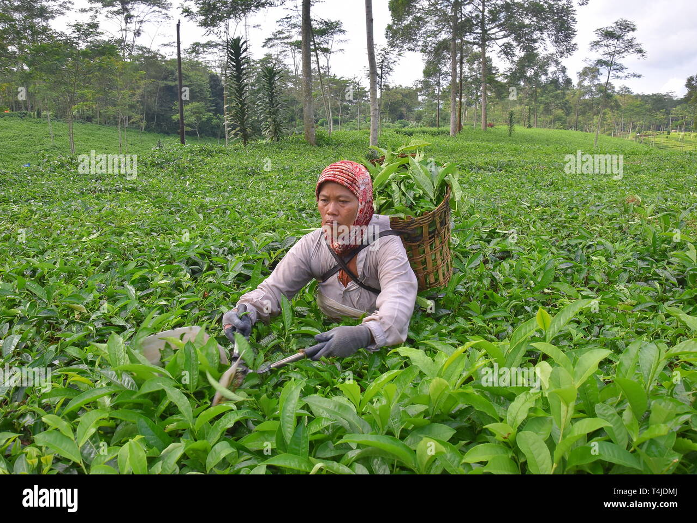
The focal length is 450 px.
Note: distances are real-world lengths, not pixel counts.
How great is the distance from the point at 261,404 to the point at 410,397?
0.54m

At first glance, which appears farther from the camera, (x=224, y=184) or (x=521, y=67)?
(x=521, y=67)

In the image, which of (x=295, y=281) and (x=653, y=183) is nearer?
(x=295, y=281)

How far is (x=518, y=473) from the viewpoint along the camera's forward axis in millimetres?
1092

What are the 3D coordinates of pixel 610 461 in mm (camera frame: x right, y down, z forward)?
(602, 460, 1031)

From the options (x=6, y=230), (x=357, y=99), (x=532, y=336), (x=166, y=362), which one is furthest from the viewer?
(x=357, y=99)

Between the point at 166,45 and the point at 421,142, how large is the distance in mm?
34329

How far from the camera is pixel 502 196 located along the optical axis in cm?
557

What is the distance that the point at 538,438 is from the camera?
1.08 meters

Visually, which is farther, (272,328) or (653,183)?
(653,183)

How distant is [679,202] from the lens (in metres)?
4.88

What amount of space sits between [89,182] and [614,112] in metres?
47.2

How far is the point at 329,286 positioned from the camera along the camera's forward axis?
8.05ft

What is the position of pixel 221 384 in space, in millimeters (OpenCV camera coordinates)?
(-467, 452, 1659)

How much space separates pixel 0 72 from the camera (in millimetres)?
12051

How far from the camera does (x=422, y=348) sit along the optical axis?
2032 mm

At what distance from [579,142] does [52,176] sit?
22.6m

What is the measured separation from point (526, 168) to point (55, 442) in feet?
28.0

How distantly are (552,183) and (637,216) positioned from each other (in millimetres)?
2414

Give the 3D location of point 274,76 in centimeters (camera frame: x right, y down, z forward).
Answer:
(-238, -598, 1452)

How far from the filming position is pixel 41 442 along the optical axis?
4.44 ft

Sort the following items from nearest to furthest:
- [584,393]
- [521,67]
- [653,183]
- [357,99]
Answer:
[584,393] → [653,183] → [521,67] → [357,99]
